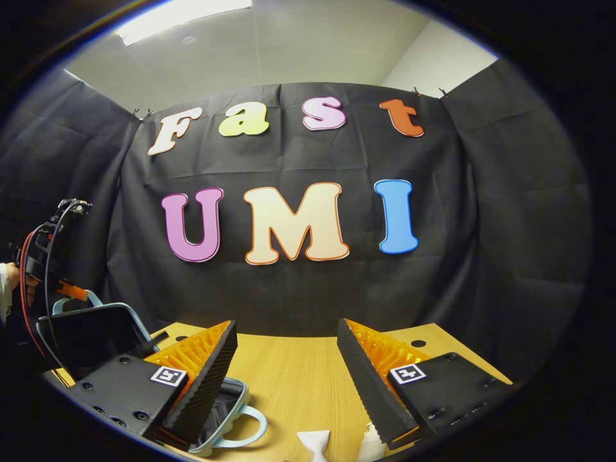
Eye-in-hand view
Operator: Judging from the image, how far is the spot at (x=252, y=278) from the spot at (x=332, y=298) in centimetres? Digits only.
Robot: 31.8
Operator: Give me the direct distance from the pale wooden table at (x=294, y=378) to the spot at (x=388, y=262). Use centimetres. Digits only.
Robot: 57.5
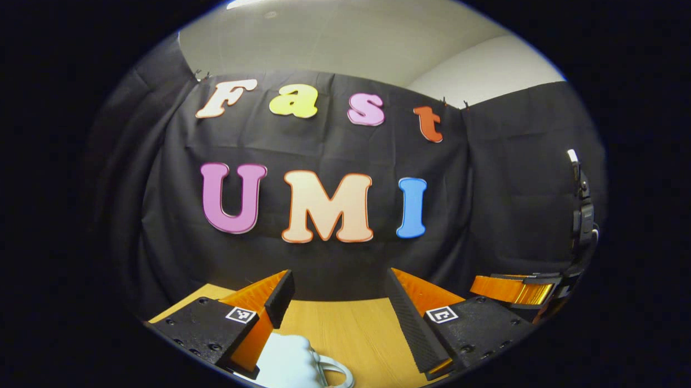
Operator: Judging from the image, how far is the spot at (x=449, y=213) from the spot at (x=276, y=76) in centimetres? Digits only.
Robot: 112.6
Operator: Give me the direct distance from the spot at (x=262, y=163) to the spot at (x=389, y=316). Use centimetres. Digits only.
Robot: 81.2
